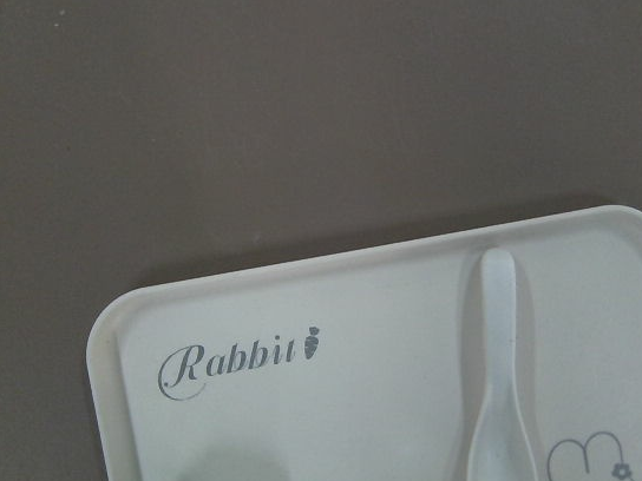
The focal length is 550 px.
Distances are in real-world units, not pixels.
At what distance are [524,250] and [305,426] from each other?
15.0 centimetres

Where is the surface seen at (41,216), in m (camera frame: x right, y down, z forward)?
(-0.145, -0.013, 0.290)

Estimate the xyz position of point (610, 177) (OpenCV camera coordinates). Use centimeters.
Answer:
(15.6, -3.4, 29.0)

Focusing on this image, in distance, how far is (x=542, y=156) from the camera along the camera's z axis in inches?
11.40

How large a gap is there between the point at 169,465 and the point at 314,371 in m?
0.091

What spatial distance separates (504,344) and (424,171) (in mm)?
98

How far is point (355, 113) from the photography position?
0.288 metres

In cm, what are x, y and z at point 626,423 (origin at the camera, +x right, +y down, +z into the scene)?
(16.6, 10.0, 29.5)

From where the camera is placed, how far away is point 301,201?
0.952 feet

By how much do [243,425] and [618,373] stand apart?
0.204 meters

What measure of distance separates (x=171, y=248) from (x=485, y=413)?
0.606 ft

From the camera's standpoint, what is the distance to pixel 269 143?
289 mm

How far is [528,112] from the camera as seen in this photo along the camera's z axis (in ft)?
0.946

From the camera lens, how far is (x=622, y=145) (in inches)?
11.40

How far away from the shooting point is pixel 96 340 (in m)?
0.286

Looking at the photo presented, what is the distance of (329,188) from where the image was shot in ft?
0.951

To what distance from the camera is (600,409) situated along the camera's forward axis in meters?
0.295

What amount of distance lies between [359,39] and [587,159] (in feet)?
0.452
